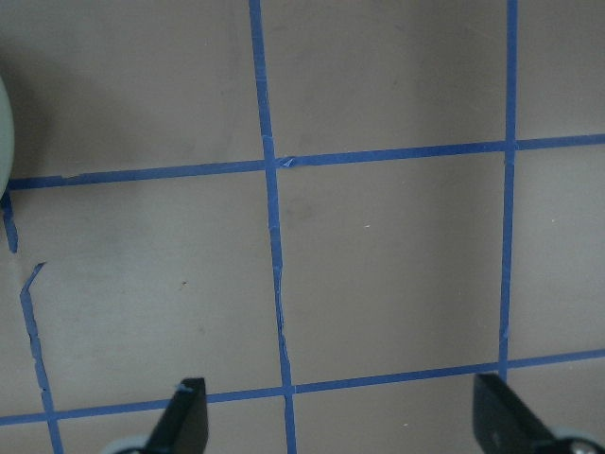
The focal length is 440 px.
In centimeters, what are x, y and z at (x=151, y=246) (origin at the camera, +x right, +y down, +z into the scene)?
(-14.6, 1.7, 42.1)

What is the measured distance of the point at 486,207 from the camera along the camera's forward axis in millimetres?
442

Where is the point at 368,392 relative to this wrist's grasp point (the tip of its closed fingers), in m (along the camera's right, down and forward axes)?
(0.058, 0.120, 0.315)

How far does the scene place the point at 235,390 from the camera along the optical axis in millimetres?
461

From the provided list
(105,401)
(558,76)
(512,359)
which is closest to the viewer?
(558,76)

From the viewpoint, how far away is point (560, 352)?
48.6 cm

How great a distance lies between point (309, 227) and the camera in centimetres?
43.0

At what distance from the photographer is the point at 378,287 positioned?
17.68 inches

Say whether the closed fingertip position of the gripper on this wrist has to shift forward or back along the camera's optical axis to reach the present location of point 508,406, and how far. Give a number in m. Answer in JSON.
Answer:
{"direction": "back", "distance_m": 0.038}

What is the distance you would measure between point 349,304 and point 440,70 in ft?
0.797

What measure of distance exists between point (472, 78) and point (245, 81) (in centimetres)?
21.3

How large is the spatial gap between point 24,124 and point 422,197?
0.373 m

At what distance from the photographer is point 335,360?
1.520 feet

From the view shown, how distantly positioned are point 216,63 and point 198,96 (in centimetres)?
3.3

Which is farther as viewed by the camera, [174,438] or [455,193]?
[455,193]

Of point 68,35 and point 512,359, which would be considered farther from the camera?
point 512,359

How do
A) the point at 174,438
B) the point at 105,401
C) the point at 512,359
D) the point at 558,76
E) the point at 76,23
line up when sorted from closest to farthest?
the point at 174,438 < the point at 76,23 < the point at 558,76 < the point at 105,401 < the point at 512,359

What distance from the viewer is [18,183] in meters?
0.398

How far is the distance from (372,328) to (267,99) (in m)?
0.253

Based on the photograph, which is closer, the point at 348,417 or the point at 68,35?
the point at 68,35

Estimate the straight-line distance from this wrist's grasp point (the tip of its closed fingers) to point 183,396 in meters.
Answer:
0.057

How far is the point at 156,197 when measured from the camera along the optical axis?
1.352ft

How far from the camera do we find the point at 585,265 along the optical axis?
46.5cm

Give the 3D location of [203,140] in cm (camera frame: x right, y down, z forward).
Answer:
(-9.2, -8.1, 40.5)

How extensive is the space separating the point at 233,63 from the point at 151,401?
0.346 meters

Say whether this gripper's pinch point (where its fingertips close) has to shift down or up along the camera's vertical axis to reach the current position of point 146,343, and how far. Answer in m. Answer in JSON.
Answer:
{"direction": "down", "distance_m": 0.058}

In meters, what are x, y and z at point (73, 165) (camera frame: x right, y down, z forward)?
(-0.210, -0.057, 0.400)
